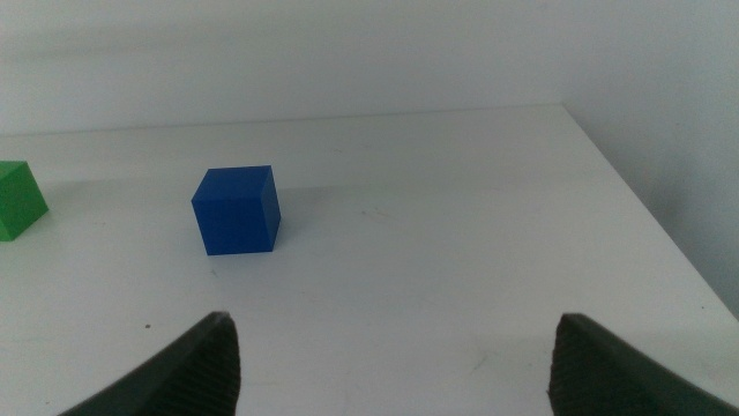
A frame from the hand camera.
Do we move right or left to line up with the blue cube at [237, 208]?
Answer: Left.
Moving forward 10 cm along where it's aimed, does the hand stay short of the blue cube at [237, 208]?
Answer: Yes.
